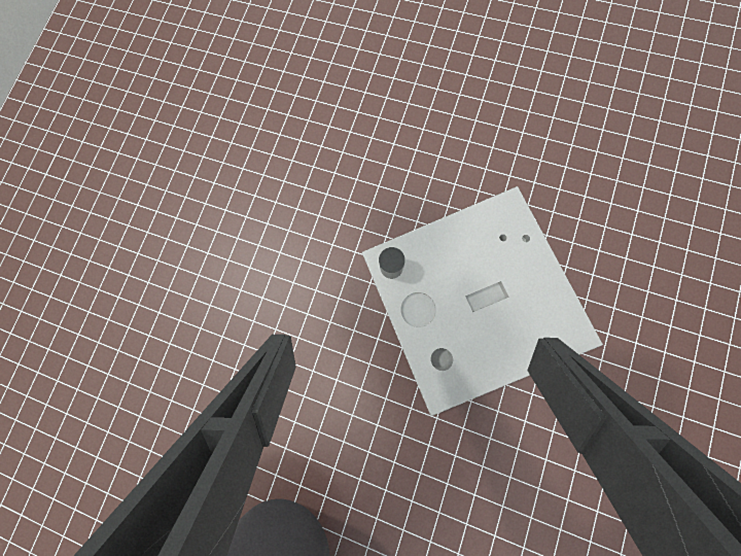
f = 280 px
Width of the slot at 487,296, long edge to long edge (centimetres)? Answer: 1.2 centimeters
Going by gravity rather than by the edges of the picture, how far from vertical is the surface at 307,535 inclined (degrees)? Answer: 8°
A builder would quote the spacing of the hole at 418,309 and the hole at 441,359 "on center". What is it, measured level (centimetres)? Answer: 3.6 centimeters
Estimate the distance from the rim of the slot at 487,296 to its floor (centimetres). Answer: 0.6 centimeters
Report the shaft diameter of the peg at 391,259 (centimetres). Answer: 1.6 centimeters
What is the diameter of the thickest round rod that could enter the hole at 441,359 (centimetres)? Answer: 1.5 centimeters
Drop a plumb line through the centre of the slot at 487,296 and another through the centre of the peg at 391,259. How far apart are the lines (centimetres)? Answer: 6.8 centimeters
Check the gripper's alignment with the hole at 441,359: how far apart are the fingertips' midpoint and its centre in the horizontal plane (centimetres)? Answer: 3.3 centimeters
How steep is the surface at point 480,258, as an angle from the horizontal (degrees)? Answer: 0°
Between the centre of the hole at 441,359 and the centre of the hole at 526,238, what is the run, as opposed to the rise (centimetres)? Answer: 10.1 centimeters
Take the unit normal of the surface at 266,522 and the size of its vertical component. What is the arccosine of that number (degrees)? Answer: 82°
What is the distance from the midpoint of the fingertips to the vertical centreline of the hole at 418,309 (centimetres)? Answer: 2.0 centimeters
